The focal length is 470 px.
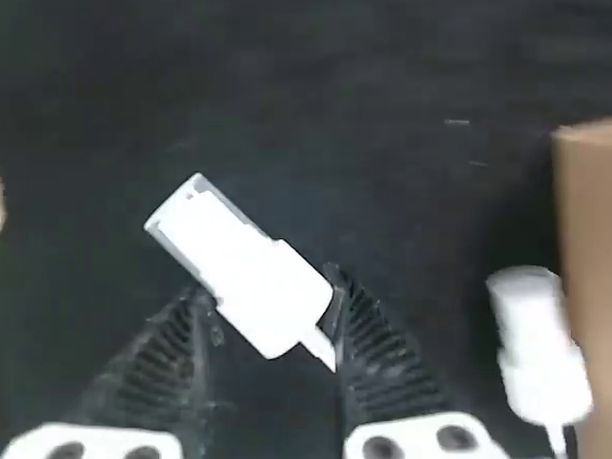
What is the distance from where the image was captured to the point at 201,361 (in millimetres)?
97

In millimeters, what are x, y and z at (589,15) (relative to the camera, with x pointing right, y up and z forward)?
(75, 56, 124)

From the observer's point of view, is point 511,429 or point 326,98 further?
point 511,429

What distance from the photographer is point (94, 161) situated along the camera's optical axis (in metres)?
0.12

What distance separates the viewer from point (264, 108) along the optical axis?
0.12 meters

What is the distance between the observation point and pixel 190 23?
0.12 m

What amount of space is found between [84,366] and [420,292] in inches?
4.08

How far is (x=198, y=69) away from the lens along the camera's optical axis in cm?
12.0

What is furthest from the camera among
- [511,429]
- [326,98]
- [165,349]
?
[511,429]

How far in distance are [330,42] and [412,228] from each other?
0.184 ft

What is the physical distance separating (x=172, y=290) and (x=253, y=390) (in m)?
0.04

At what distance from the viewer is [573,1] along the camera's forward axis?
122 mm

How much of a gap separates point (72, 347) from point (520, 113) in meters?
0.14

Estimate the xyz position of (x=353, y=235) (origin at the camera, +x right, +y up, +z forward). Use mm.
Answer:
(14, -2, 136)

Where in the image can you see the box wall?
(596,242)

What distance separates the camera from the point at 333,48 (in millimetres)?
121

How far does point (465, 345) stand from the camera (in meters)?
0.15

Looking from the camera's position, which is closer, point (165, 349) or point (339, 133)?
point (165, 349)
